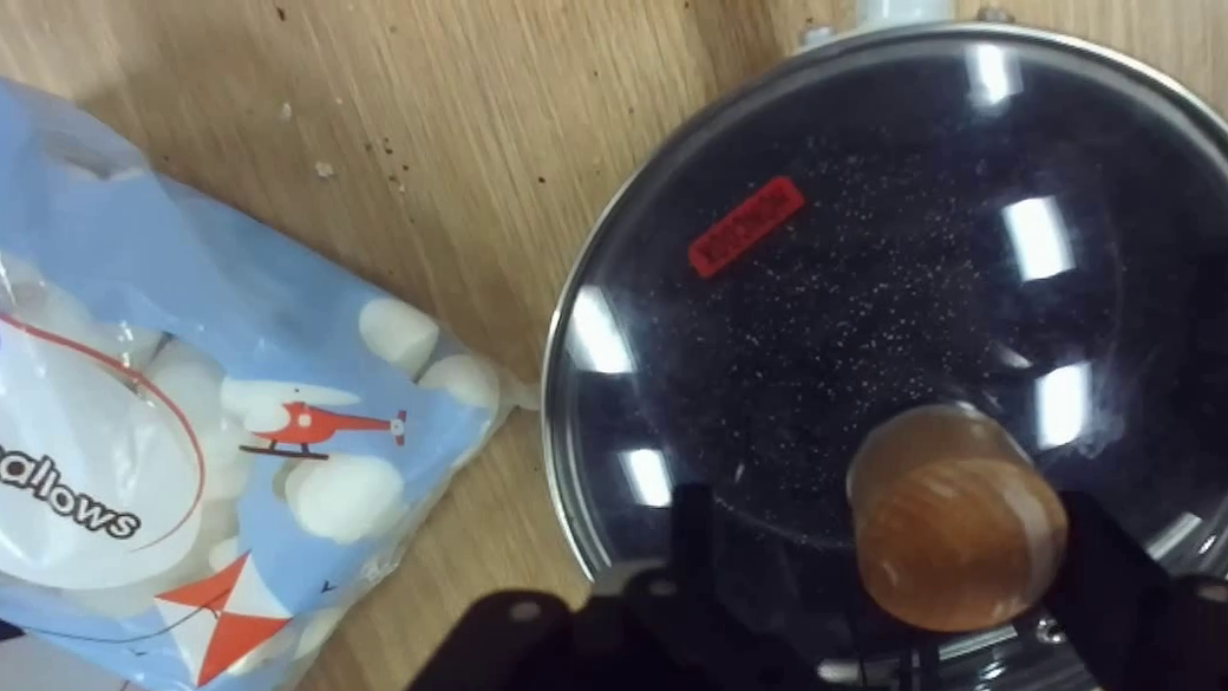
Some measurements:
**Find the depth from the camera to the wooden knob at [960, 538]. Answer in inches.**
5.5 in

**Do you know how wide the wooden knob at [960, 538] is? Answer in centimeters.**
3.4 cm

